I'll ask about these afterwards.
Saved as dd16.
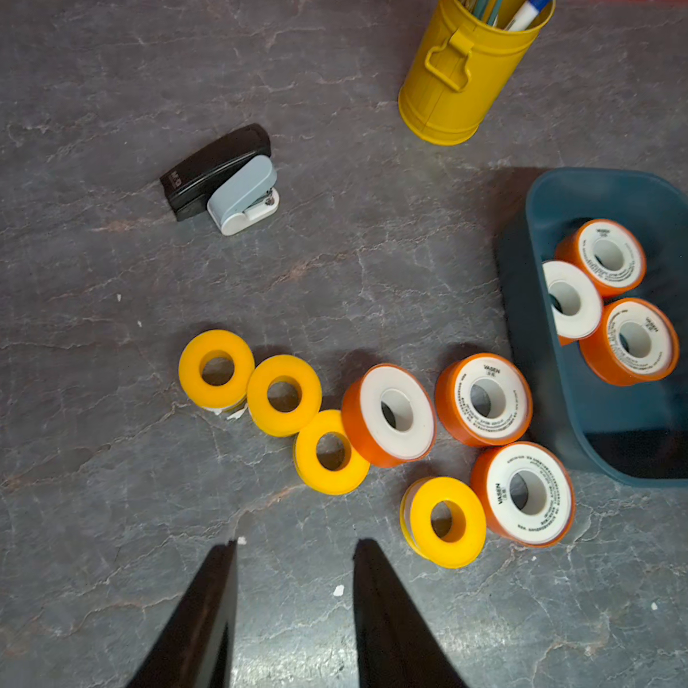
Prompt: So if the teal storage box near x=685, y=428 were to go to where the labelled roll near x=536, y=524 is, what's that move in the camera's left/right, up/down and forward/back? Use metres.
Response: 0.157 m to the left, 0.058 m down, 0.044 m back

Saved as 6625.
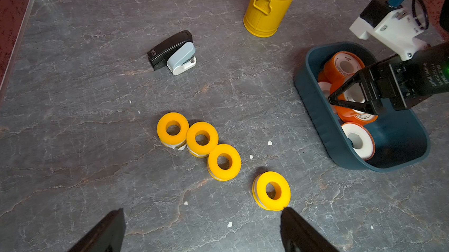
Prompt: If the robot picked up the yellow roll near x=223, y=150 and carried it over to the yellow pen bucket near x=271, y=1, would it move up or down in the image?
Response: Up

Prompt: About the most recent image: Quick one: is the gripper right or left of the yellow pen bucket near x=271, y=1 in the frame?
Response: Left

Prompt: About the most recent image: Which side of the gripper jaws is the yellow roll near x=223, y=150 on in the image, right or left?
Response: Right

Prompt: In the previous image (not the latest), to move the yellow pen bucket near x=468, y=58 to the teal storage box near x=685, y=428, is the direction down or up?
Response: Down

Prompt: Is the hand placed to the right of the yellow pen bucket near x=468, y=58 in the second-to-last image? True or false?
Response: False

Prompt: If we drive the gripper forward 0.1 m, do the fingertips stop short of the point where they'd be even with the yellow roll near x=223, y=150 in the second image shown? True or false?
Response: True

